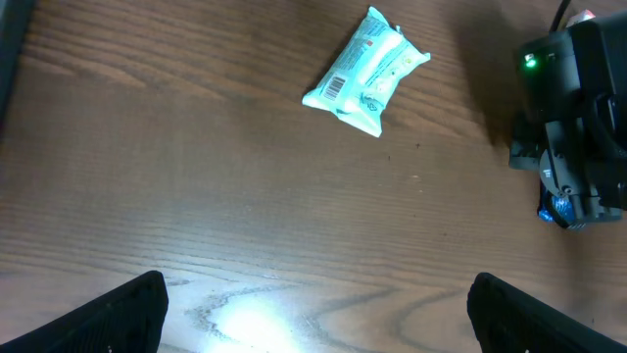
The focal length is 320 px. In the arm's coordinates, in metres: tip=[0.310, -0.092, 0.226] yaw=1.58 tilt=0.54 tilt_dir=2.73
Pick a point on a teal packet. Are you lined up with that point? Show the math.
Teal packet: at (379, 58)
Going straight down, the gripper lands at: (260, 216)
Error right in the image ≈ 0.112 m
Error up in the image ≈ 0.160 m
Image right, in the arm's axes = (cos(yaw), sin(yaw)) = (cos(1.58), sin(1.58)) = (-0.009, 1.000)
Image up, in the arm's axes = (-sin(yaw), cos(yaw)) = (-1.000, -0.009)
Move = error right * image right + error up * image up = 0.112 * (-0.009, 1.000) + 0.160 * (-1.000, -0.009) = (-0.161, 0.111) m
Goal = tip + move = (0.310, -0.092) + (-0.161, 0.111) = (0.149, 0.019) m
Distance to move = sqrt((-0.161)^2 + 0.111^2) = 0.196 m
Lined up (within 0.02 m)? 0.196 >= 0.02, so no
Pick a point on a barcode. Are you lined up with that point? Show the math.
Barcode: at (338, 81)
Going straight down, the gripper lands at: (260, 216)
Error right in the image ≈ 0.070 m
Error up in the image ≈ 0.132 m
Image right, in the arm's axes = (cos(yaw), sin(yaw)) = (cos(1.58), sin(1.58)) = (-0.009, 1.000)
Image up, in the arm's axes = (-sin(yaw), cos(yaw)) = (-1.000, -0.009)
Move = error right * image right + error up * image up = 0.070 * (-0.009, 1.000) + 0.132 * (-1.000, -0.009) = (-0.133, 0.069) m
Goal = tip + move = (0.310, -0.092) + (-0.133, 0.069) = (0.177, -0.023) m
Distance to move = sqrt((-0.133)^2 + 0.069^2) = 0.150 m
Lined up (within 0.02 m)? 0.150 >= 0.02, so no
